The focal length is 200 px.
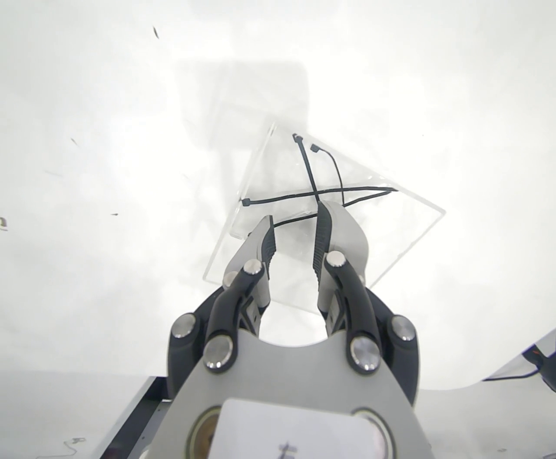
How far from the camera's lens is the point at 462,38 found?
0.092 m

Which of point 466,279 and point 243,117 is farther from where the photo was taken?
point 466,279

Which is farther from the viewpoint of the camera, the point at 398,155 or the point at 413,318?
the point at 413,318

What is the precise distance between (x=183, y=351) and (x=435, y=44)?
165 millimetres

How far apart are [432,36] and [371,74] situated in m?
0.030

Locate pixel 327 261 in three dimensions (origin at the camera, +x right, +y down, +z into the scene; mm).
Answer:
(14, 20, 83)

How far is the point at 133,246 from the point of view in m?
0.145

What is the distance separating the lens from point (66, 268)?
0.153 meters

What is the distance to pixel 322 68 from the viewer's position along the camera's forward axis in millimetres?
96

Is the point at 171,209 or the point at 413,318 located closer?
the point at 171,209

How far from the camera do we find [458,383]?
283 mm

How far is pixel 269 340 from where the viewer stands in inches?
8.51

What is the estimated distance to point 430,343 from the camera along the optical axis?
226 millimetres

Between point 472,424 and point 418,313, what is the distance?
11.936 feet

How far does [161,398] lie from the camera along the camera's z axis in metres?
0.549

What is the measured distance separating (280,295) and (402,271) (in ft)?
0.365

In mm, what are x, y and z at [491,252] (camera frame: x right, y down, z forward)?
(163, 31, 161)
